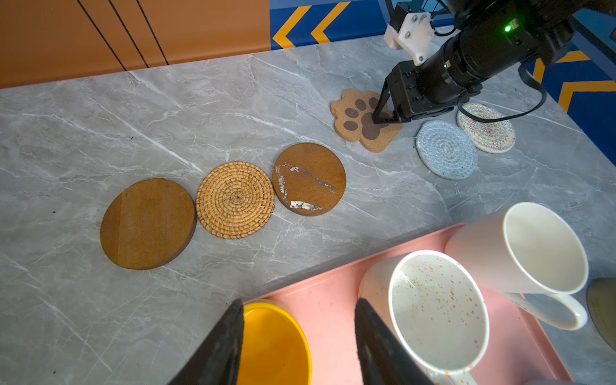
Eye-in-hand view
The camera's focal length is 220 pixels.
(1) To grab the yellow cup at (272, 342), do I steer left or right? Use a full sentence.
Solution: To bring the tool in line with the yellow cup at (272, 342), nudge it left.
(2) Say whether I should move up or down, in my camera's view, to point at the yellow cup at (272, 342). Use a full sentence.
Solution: Judging by the wrist camera, the tool tip reaches alignment with the yellow cup at (272, 342) by moving down.
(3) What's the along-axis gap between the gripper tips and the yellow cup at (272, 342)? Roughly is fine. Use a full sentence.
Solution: The axial distance from the jaws to the yellow cup at (272, 342) is 80 millimeters.
